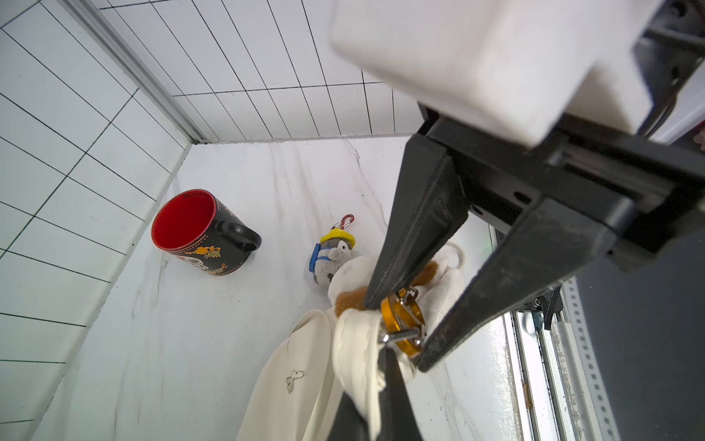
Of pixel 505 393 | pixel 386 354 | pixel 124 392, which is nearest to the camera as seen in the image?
pixel 386 354

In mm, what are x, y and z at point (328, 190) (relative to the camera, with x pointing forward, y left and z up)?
(498, 74, 58)

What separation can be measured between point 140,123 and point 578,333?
0.87 metres

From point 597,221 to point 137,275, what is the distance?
63.3cm

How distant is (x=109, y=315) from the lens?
1.404 feet

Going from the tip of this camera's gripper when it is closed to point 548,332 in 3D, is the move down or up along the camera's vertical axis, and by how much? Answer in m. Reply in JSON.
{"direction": "down", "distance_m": 0.091}

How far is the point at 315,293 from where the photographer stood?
0.41 meters

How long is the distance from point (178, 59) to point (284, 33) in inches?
9.44

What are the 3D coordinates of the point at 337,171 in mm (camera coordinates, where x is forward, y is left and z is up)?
(517, 56, 98)

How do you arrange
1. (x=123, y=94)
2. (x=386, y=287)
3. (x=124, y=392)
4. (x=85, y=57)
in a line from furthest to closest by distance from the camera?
(x=123, y=94), (x=85, y=57), (x=124, y=392), (x=386, y=287)

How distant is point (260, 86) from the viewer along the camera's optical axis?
53.3 cm

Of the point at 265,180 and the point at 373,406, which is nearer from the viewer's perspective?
the point at 373,406

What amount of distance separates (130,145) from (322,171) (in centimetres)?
40.8

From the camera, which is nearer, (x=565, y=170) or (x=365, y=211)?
(x=565, y=170)

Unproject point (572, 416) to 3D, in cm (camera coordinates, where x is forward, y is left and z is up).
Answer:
(29.7, -25.0, -22.0)

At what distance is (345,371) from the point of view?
0.08 m

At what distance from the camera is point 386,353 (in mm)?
88

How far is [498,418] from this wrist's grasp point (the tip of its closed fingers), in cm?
32.1

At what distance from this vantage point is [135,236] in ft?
1.71

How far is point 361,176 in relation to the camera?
503mm

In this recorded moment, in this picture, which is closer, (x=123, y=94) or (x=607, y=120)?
(x=607, y=120)

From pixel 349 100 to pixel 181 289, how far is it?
47.5cm

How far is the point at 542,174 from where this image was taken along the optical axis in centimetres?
7.9

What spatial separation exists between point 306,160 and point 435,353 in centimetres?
50.0

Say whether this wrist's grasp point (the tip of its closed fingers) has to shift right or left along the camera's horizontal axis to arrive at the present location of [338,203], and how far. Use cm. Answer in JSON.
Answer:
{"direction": "left", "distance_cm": 5.1}

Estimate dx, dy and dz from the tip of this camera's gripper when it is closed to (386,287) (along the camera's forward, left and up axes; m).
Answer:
(0.025, -0.010, 0.020)

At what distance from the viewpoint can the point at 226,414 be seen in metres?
0.34
